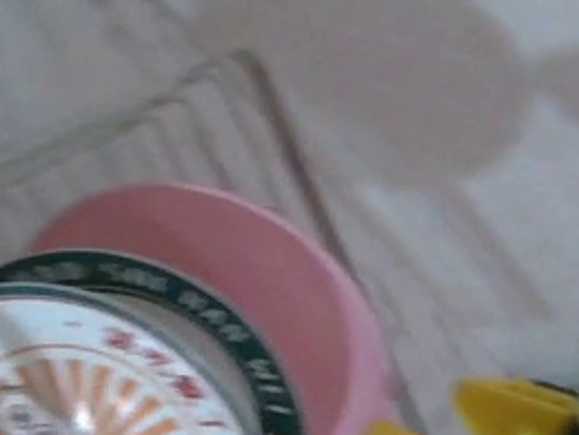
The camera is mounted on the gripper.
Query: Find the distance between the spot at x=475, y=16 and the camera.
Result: 59 centimetres.
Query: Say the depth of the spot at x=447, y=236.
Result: 80 centimetres.
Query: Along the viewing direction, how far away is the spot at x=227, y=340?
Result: 37 centimetres.
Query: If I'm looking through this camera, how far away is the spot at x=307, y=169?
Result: 75 centimetres.
